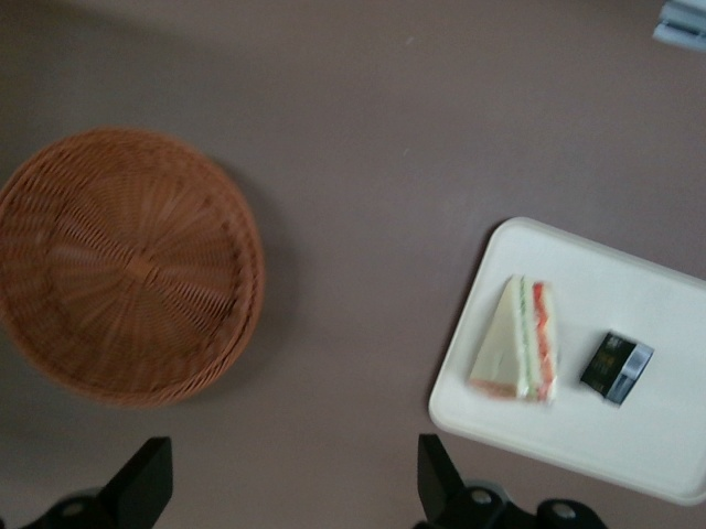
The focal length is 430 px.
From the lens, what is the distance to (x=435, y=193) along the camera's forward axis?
493mm

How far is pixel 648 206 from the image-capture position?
0.497 m

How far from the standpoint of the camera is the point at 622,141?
48.8 centimetres

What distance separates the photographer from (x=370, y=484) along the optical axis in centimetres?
53.2

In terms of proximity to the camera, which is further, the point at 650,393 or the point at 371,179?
the point at 650,393

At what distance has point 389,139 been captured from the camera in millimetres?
485

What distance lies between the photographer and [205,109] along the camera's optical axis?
47.8 cm

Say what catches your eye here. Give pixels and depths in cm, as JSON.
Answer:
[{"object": "tray", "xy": [662, 442], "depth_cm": 52.9}]

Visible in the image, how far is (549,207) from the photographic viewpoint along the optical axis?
49.6cm

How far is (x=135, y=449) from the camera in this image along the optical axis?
52.2 centimetres

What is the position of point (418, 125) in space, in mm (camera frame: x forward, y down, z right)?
(483, -164, 71)

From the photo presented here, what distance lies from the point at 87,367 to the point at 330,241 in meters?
0.307

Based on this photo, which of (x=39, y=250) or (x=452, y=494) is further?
(x=39, y=250)

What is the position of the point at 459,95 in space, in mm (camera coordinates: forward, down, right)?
(480, -197, 116)

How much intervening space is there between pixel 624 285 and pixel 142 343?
57.2cm

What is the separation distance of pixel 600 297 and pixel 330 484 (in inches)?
15.80

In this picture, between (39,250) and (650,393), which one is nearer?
(39,250)

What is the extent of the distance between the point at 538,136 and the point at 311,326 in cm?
34.3
